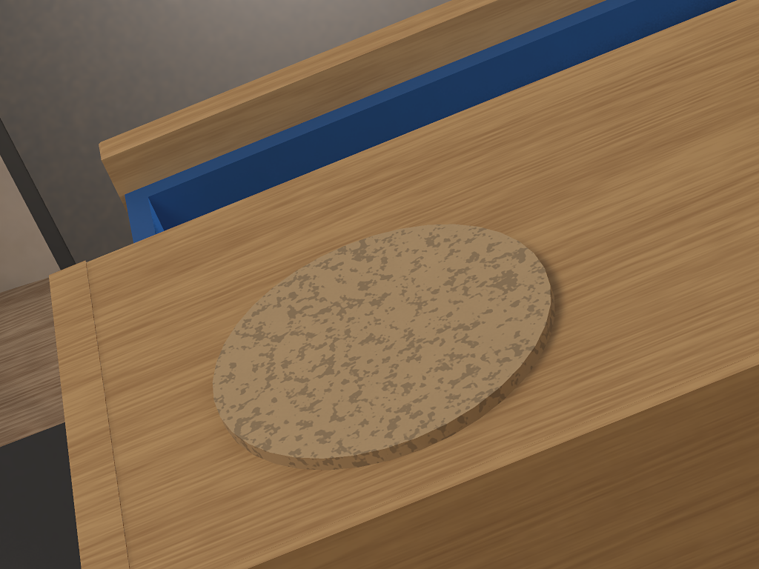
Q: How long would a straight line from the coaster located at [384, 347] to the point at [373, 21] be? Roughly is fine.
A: Approx. 47cm.
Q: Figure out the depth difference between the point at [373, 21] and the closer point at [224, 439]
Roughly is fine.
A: Approx. 45cm.
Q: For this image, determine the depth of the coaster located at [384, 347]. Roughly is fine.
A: Approx. 52cm.
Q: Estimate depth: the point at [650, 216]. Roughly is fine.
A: Approx. 54cm.
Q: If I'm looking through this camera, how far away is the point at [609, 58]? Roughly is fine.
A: Approx. 61cm.
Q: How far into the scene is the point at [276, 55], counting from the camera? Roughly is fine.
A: Approx. 98cm.
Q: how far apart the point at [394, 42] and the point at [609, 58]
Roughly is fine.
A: Approx. 11cm.
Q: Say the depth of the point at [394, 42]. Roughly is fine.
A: Approx. 70cm.
